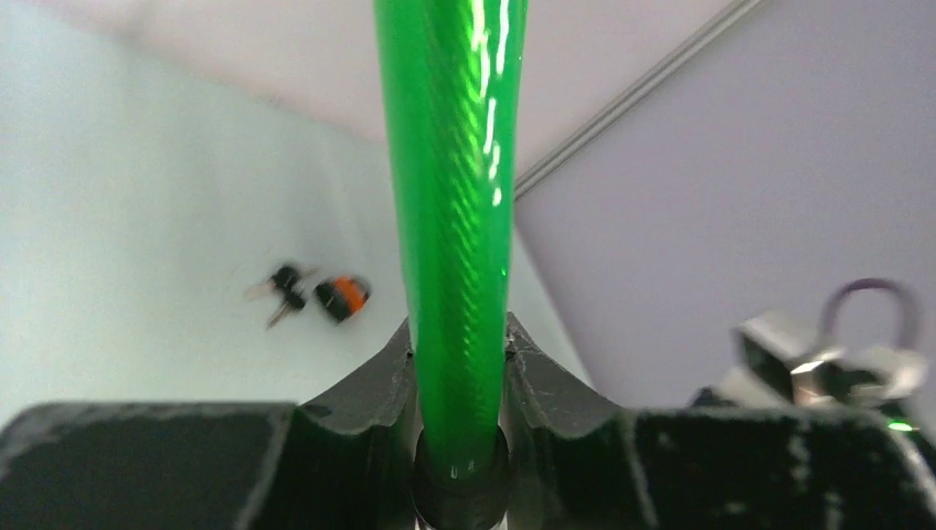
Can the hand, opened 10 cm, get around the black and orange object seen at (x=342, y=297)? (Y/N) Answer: Y
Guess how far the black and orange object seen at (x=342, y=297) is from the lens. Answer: approximately 49.8 cm
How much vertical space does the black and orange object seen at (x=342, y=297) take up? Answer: approximately 2.3 cm
